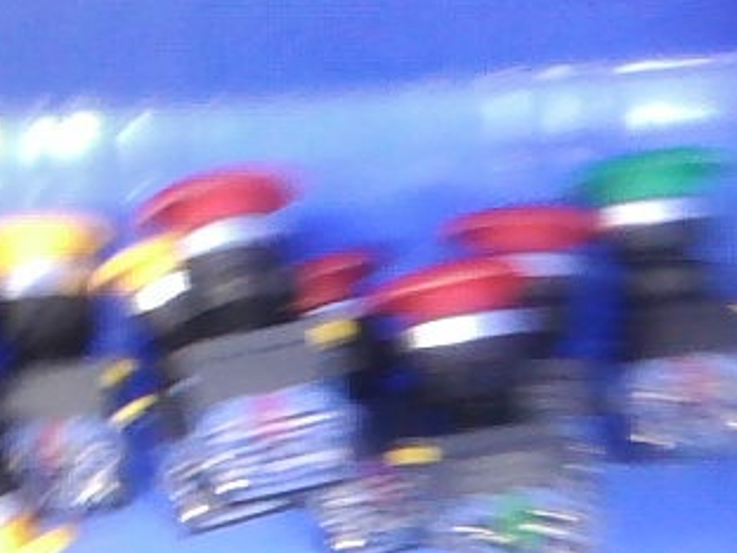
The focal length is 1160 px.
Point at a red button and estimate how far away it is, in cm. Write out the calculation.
Position in the image: (461, 284)
Edges: (372, 303), (521, 278)
Apparent span = √((521 - 372)² + (303 - 278)²) = 151 px
Physical span ≈ 3.4 cm
Depth = focal length × physical span / apparent span = 1160 × 3.4 / 151 = 26.1 cm
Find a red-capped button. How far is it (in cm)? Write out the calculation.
Position in the image: (220, 194)
Edges: (138, 215), (286, 182)
Apparent span = √((286 - 138)² + (215 - 182)²) = 152 px
Physical span ≈ 3.5 cm
Depth = focal length × physical span / apparent span = 1160 × 3.5 / 152 = 26.7 cm
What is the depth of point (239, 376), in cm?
26.0
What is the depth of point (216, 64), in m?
0.328
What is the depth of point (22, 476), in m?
0.283
